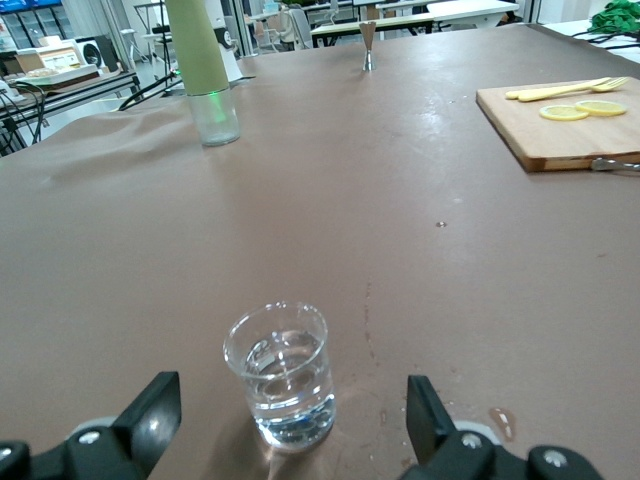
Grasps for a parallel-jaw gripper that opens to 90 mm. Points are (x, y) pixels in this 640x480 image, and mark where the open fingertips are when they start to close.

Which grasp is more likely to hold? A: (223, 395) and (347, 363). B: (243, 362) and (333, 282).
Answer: A

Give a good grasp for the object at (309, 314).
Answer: [[217, 382], [352, 359]]

